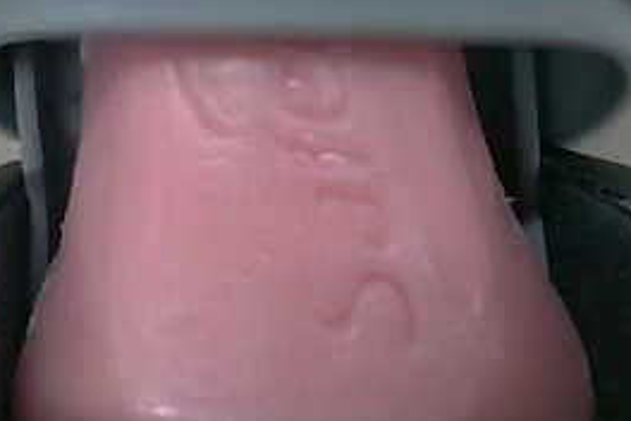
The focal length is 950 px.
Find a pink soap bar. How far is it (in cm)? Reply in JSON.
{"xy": [307, 383], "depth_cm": 7.0}
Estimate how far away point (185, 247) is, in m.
0.07
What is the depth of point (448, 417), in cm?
7.0
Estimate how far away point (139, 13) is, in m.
0.08
